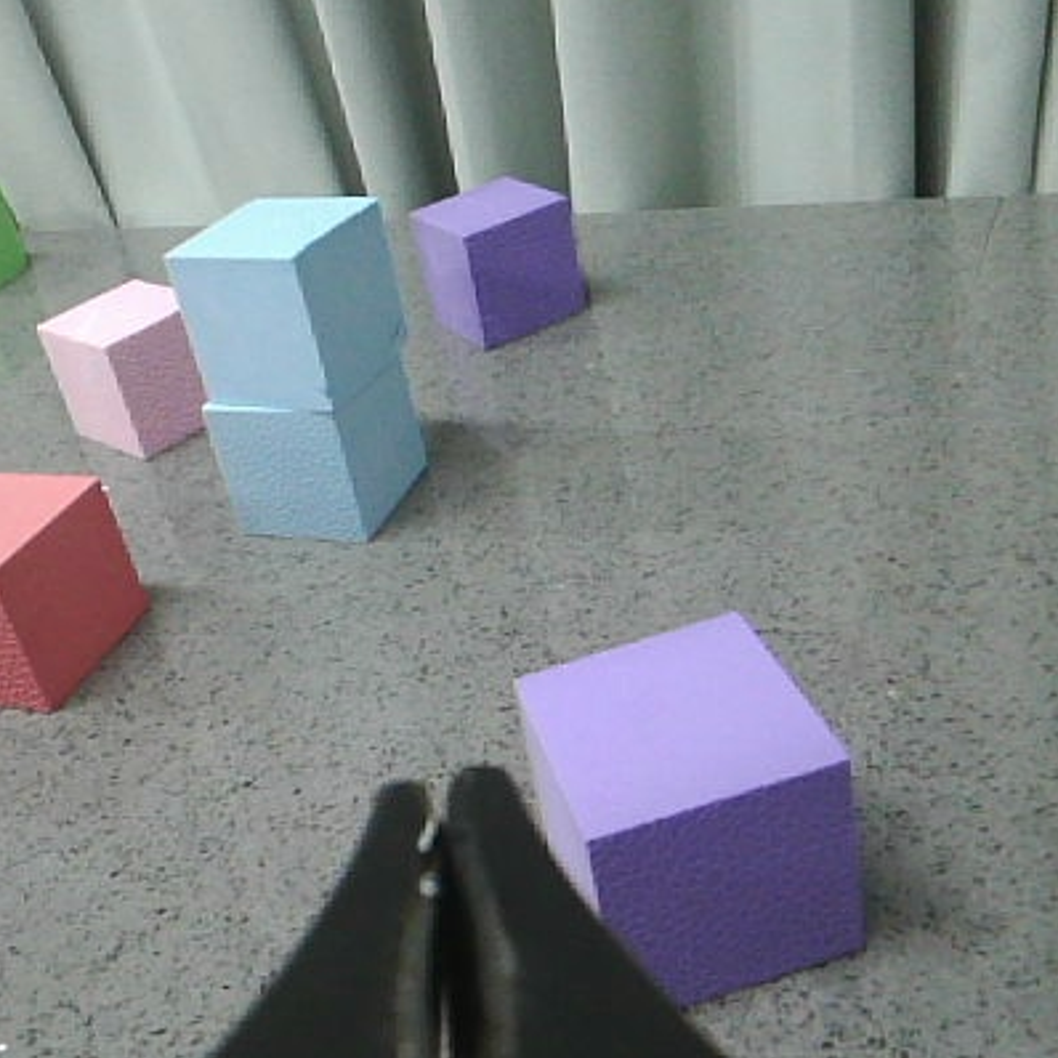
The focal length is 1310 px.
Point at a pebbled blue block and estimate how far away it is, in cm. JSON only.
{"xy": [291, 293], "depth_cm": 46.0}
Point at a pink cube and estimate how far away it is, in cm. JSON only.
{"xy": [118, 354], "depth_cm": 59.3}
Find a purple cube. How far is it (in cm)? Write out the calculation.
Location: (692, 774)
Opposite edges: (647, 640), (756, 981)
Apparent size = √((756 - 647)² + (981 - 640)²) = 358 px
Actual size ≈ 8.3 cm
Depth = focal length × actual size / apparent size = 1310 × 8.3 / 358 = 30.4 cm
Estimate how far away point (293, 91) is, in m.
0.84
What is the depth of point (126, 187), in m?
0.95
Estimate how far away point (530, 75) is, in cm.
80.3
